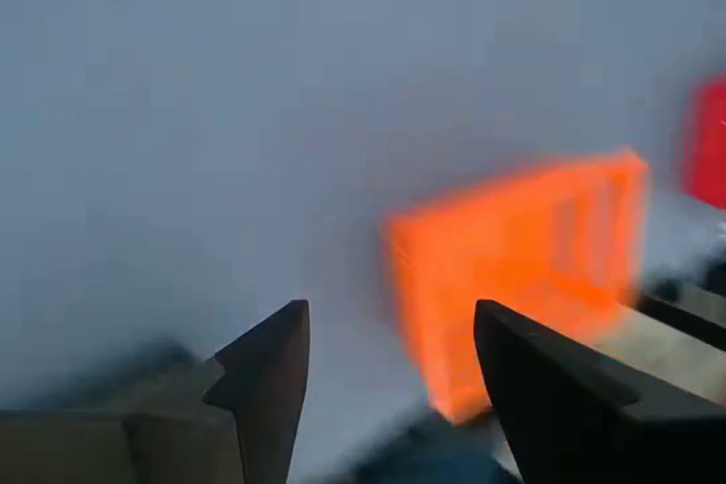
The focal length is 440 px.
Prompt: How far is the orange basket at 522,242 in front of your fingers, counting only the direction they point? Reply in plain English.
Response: The fingertips would draw level with the orange basket at 522,242 after a forward move of 20.2 centimetres.

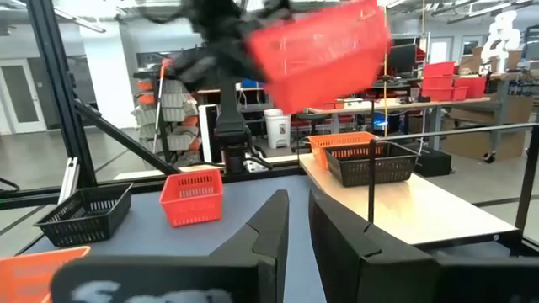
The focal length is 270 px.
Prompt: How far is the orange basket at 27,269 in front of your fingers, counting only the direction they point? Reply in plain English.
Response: The fingertips would draw level with the orange basket at 27,269 after a forward move of 16.1 centimetres.

